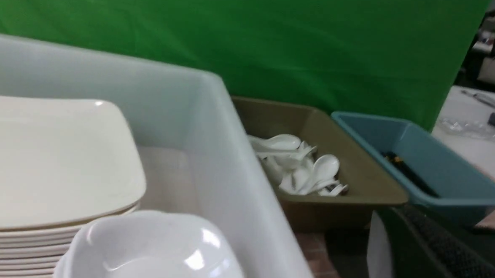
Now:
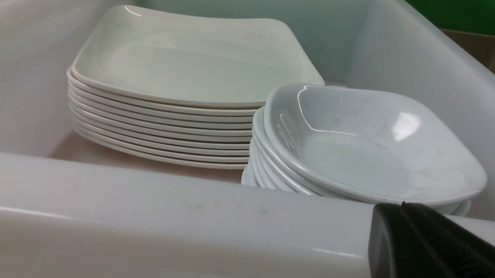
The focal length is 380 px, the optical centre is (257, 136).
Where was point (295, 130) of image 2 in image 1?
[101, 267]
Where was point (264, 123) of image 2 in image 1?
[63, 277]
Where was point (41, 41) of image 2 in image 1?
out of view
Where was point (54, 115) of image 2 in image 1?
out of view
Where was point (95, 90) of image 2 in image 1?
out of view
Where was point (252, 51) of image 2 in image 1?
[82, 139]
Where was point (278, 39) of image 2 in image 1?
[111, 124]
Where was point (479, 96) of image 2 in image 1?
[260, 211]
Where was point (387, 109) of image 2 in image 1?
[188, 231]
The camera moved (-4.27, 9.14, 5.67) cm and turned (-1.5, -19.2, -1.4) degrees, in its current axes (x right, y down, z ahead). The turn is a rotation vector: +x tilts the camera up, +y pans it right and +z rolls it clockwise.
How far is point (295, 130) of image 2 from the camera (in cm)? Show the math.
Match in image 1: (101, 267)
Lens distortion: small
With the camera's turn undone = (101, 267) rotated by (1.5, 19.2, 1.4) degrees = (234, 245)
Disparity in y = 245 − 130 = 115 px
Pixels from centre = 245 − 136 = 109 px
Depth = (focal length × move down − pixels from centre × move ahead) / disparity = (380 × 9.14 − 109 × 5.67) / 115 = (3473.2 − 618.03) / 115 = 2855.17 / 115 = 24.8 cm
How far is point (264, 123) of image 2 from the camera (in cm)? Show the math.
Match in image 1: (63, 277)
Lens distortion: small
With the camera's turn undone = (63, 277) rotated by (1.5, 19.2, 1.4) degrees = (203, 249)
Disparity in y = 249 − 123 = 126 px
Pixels from centre = 249 − 136 = 113 px
Depth = (focal length × move down − pixels from centre × move ahead) / disparity = (380 × 9.14 − 113 × 5.67) / 126 = (3473.2 − 640.71) / 126 = 2832.49 / 126 = 22.5 cm
